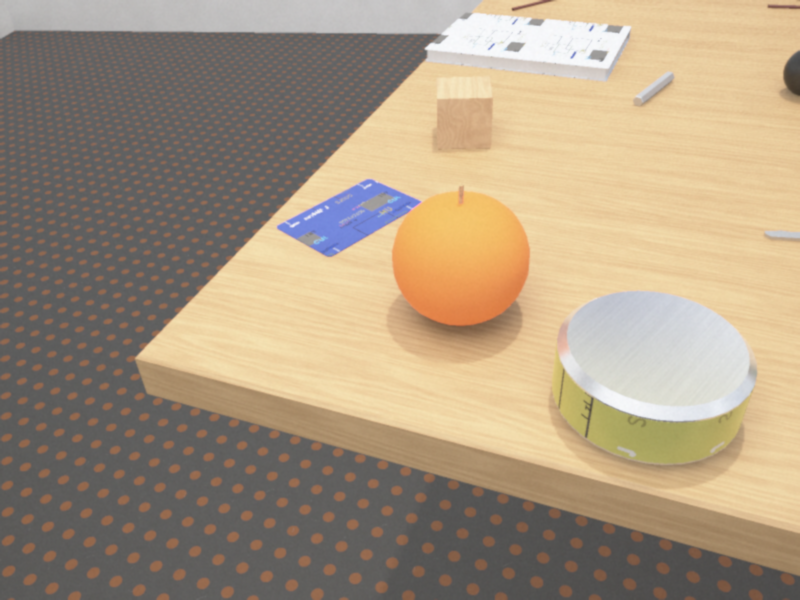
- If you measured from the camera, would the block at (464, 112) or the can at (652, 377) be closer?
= can
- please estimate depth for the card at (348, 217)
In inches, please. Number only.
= 19.1
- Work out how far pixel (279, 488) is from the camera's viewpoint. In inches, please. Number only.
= 58.3
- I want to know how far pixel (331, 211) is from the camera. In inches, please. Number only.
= 19.4
